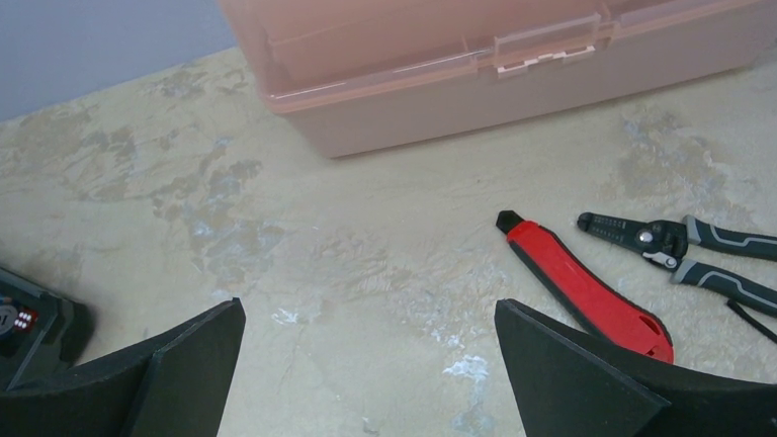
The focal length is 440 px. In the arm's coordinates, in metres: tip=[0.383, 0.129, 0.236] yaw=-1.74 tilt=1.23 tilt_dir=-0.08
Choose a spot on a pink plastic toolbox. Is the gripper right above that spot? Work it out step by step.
Pink plastic toolbox: at (411, 47)
Where the gripper would land: (441, 377)
Offset right in the image ~ 0.009 m (measured parallel to the ground, though from here the point appears left of the landing spot)
Offset up in the image ~ 0.210 m
Image right, in the arm's axes = (cos(yaw), sin(yaw)) = (cos(-1.74), sin(-1.74)) = (-0.168, -0.986)
Image up, in the arm's axes = (-sin(yaw), cos(yaw)) = (0.986, -0.168)
Move = offset right * image right + offset up * image up = 0.009 * (-0.168, -0.986) + 0.210 * (0.986, -0.168) = (0.206, -0.044) m
Goal = tip + move = (0.383, 0.129) + (0.206, -0.044) = (0.589, 0.085) m
Distance to move = sqrt(0.206**2 + (-0.044)**2) = 0.211 m
Lined up (within 0.02 m)? 0.211 >= 0.02, so no
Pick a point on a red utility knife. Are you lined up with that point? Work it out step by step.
Red utility knife: at (605, 313)
Where the gripper would land: (441, 377)
Offset right in the image ~ 0.122 m
Offset up in the image ~ 0.036 m
Image right, in the arm's axes = (cos(yaw), sin(yaw)) = (cos(-1.74), sin(-1.74)) = (-0.168, -0.986)
Image up, in the arm's axes = (-sin(yaw), cos(yaw)) = (0.986, -0.168)
Move = offset right * image right + offset up * image up = 0.122 * (-0.168, -0.986) + 0.036 * (0.986, -0.168) = (0.015, -0.126) m
Goal = tip + move = (0.383, 0.129) + (0.015, -0.126) = (0.398, 0.003) m
Distance to move = sqrt(0.015**2 + (-0.126)**2) = 0.127 m
Lined up (within 0.02 m)? 0.127 >= 0.02, so no
